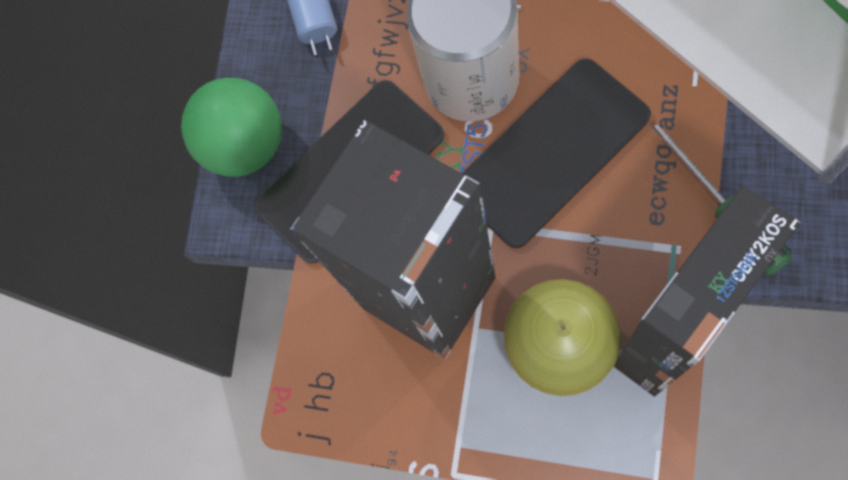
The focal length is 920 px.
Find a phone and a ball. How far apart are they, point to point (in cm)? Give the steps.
Phone: at (555, 150), depth ≈ 68.5 cm
Ball: at (231, 127), depth ≈ 65.3 cm
Gap across the image ≈ 23.5 cm
Depth gap = 68.5 − 65.3 = 3.2 cm
Straight-line distance = √(gap across the image² + depth gap²) = √(23.5² + 3.2²) = 23.7 cm
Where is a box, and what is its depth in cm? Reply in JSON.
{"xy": [402, 237], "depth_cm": 46.4}
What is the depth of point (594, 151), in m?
0.681
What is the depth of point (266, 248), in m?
0.699
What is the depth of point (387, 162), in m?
0.476
